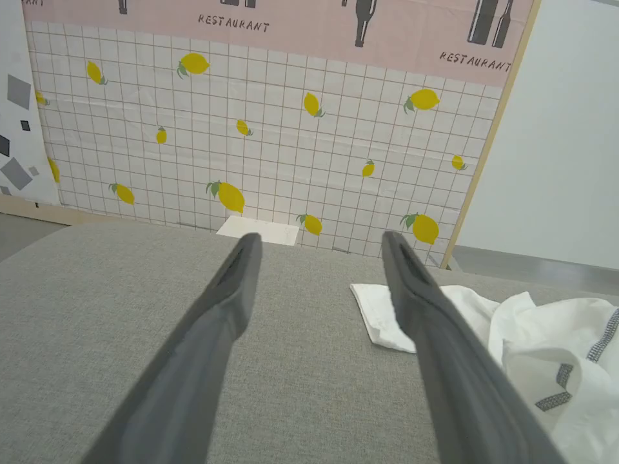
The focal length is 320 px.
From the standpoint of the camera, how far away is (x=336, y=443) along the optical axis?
212 mm

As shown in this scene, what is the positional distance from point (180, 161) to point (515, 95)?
1.019 meters

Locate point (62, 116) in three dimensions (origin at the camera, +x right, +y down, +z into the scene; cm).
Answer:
(-71.4, -33.3, 87.6)

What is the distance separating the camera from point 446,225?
3.053ft

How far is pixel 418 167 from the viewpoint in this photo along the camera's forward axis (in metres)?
0.860

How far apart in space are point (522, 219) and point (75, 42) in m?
1.474

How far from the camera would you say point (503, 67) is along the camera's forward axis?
0.734 m

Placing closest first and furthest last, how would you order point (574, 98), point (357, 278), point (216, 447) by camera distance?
1. point (216, 447)
2. point (357, 278)
3. point (574, 98)

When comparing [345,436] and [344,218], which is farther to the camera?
[344,218]

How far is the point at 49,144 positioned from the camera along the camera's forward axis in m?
0.919

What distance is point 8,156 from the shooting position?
948 millimetres

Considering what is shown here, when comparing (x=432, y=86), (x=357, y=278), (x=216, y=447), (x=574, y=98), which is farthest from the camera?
(x=574, y=98)

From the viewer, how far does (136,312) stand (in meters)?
0.297

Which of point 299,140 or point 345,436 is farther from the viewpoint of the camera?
point 299,140

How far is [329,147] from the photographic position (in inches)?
33.73

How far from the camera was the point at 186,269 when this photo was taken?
366 mm

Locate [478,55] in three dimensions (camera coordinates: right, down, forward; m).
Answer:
(0.407, -0.424, 0.728)

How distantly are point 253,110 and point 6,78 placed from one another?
715mm

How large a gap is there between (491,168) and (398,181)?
383 millimetres

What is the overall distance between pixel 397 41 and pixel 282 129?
35.5cm

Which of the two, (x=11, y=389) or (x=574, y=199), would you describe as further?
(x=574, y=199)

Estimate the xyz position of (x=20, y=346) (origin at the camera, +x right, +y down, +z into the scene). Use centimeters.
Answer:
(-23.9, 9.5, 25.4)

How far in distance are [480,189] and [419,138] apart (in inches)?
15.19
